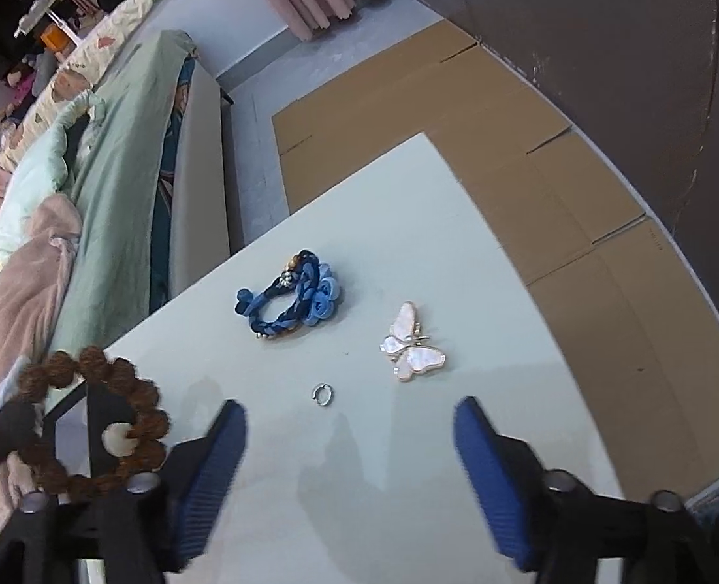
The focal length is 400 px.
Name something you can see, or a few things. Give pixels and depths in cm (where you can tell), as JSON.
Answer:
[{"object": "blue braided bracelet", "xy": [293, 301]}, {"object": "small silver ring", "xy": [323, 393]}, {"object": "white butterfly brooch", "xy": [411, 351], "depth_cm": 20.6}]

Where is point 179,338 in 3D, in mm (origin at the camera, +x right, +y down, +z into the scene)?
(-151, 38, 313)

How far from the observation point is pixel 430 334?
21.1 cm

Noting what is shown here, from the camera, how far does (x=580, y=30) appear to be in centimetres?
47.2

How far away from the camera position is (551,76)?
0.69 metres

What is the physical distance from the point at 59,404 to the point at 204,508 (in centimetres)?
31.0

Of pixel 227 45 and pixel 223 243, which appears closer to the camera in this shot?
pixel 223 243

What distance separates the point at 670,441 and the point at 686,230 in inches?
13.01

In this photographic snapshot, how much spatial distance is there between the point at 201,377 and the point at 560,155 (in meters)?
0.76

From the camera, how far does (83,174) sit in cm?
70.2

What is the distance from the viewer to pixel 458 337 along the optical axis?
0.663ft

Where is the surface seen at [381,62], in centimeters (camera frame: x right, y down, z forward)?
(7.4, -72.4, 111.7)

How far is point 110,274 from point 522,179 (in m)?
0.75

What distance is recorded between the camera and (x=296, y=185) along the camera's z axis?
103.7 centimetres

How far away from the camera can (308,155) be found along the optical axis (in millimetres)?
1068

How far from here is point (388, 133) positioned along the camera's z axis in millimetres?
956

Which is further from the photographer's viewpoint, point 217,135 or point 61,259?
point 217,135

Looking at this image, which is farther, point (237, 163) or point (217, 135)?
point (237, 163)
